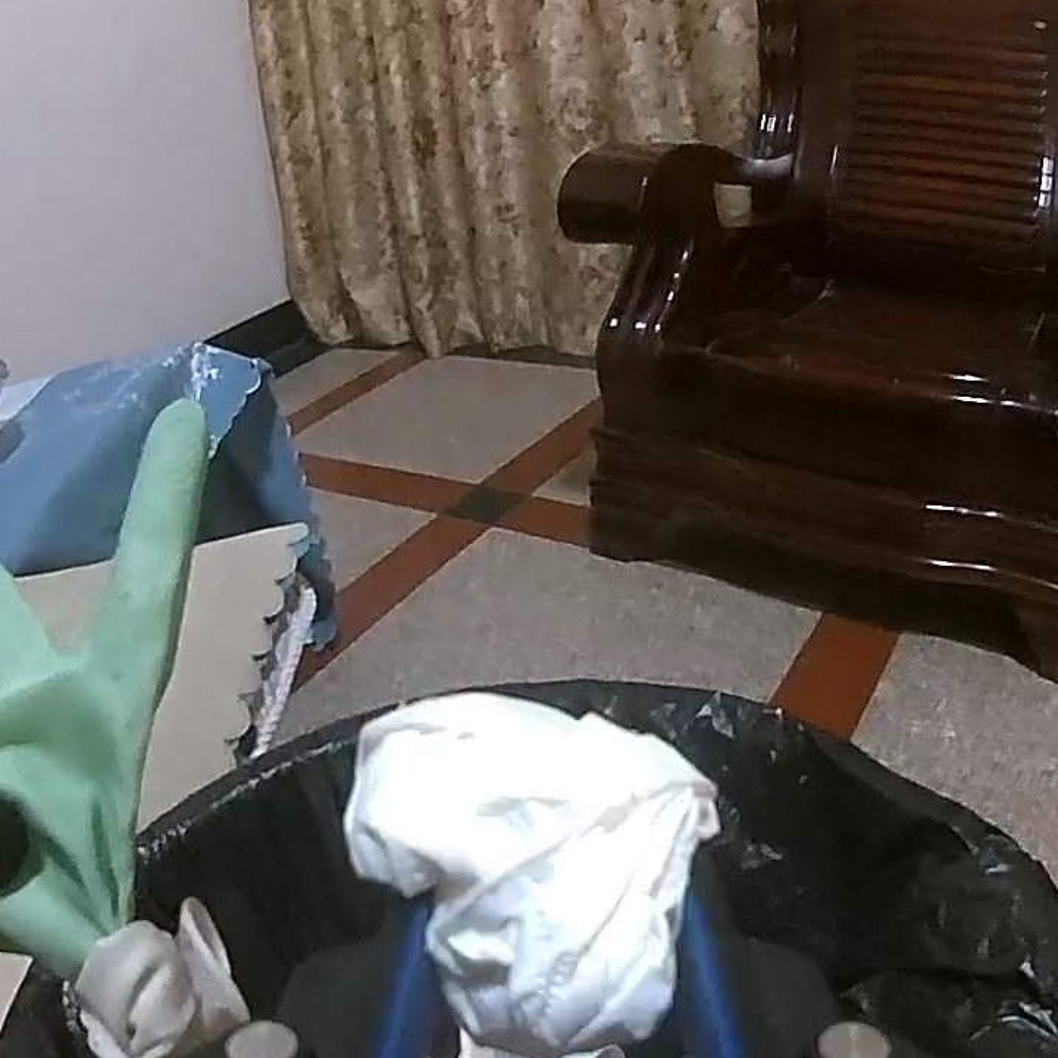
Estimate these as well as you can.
Quick one: tapping the dark wooden armchair at (x=876, y=350) to move it farther from the white tissue wad at (x=550, y=835). left or right side, as seen in the image?
a) right
b) left
b

In a horizontally flipped copy of this photo, is the green glove at (x=52, y=728) to the left or right of the dark wooden armchair at (x=876, y=350)?
a) left
b) right
b

Starting at the camera, which would the arm touch after the shorter straight move, the green glove at (x=52, y=728) or the white tissue wad at (x=550, y=835)?
a) the white tissue wad
b) the green glove
a

Towing the white tissue wad at (x=550, y=835) and the dark wooden armchair at (x=876, y=350) away from the lens together, is the dark wooden armchair at (x=876, y=350) the trailing one?
a) yes
b) no
b

Between the white tissue wad at (x=550, y=835) and the green glove at (x=52, y=728), which has the smaller pixel column number, counting from the image's left edge: the green glove at (x=52, y=728) or the white tissue wad at (x=550, y=835)?
a) the green glove
b) the white tissue wad
a

